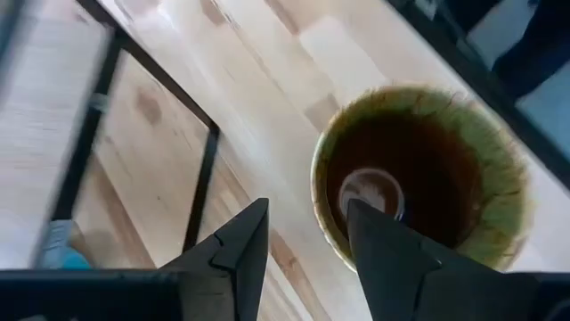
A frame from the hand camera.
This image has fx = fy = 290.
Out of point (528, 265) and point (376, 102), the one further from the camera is point (528, 265).
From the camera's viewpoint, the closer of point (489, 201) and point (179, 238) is point (489, 201).
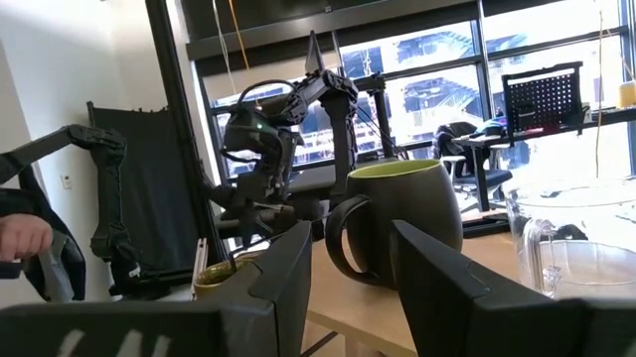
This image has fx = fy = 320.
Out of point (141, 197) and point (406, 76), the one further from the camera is point (406, 76).
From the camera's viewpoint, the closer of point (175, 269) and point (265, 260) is point (265, 260).
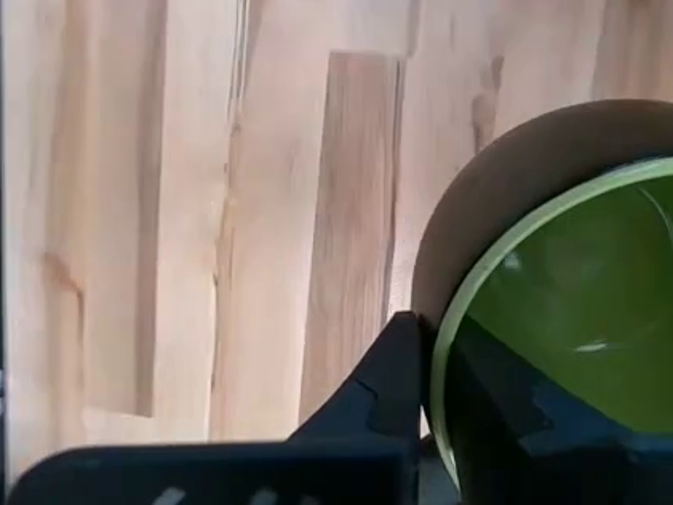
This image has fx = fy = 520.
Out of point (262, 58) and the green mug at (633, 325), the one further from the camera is point (262, 58).
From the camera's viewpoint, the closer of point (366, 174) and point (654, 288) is point (654, 288).
